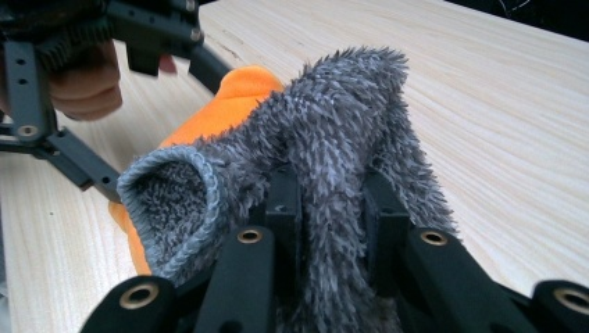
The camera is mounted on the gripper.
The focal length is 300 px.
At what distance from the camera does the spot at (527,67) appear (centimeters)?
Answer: Close to 33.4 cm.
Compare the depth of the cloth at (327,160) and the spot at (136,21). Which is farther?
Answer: The spot at (136,21) is further.
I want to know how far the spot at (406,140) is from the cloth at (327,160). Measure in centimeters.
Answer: It's about 3.2 cm.
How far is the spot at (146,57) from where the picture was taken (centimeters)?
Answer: I'd say 17.8 cm.
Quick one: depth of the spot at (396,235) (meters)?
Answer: Depth: 0.071 m.
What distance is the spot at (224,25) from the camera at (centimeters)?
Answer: Looks like 44.9 cm.
